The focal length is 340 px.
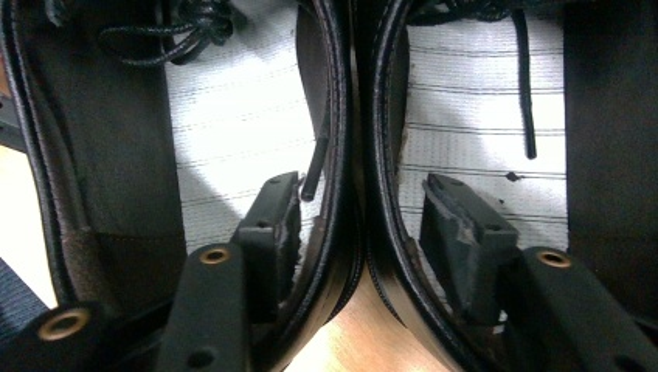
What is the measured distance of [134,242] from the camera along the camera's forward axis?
109 mm

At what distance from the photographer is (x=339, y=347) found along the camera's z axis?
0.154 meters

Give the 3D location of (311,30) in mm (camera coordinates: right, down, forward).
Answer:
(-7, -62, 134)

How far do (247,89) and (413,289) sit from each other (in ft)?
0.404

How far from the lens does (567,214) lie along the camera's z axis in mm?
138

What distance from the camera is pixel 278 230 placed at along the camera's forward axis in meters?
0.073

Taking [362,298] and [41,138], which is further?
[362,298]

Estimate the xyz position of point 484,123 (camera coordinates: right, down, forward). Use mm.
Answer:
(71, -28, 152)

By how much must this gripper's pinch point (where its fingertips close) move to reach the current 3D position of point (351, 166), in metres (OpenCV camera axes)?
(-0.003, -0.011, -0.031)

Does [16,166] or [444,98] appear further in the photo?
[16,166]

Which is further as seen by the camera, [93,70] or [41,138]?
[93,70]

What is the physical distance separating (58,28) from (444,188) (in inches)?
4.75

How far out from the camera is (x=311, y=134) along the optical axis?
0.491 ft

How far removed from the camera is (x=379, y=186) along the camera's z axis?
0.077 metres

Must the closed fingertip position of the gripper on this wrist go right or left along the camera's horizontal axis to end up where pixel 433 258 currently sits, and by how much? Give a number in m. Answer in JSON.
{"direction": "right", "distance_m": 0.020}

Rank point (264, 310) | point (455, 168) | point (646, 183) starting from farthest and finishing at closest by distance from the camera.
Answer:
point (455, 168) > point (646, 183) > point (264, 310)

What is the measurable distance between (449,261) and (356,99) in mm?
47

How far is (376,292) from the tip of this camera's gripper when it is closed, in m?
0.060

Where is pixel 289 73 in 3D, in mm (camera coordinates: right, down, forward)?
(-18, -51, 154)

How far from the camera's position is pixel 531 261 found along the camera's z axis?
6.6 cm

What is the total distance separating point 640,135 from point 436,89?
0.243 feet

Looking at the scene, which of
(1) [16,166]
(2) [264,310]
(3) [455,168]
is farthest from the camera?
(1) [16,166]

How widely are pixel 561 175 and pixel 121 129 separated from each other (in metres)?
0.178

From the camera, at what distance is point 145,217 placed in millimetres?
121

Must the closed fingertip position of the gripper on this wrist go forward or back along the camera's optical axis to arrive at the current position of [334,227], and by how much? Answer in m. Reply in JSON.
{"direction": "back", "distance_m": 0.035}

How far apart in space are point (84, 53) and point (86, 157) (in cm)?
3.5

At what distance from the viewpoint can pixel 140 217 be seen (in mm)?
118
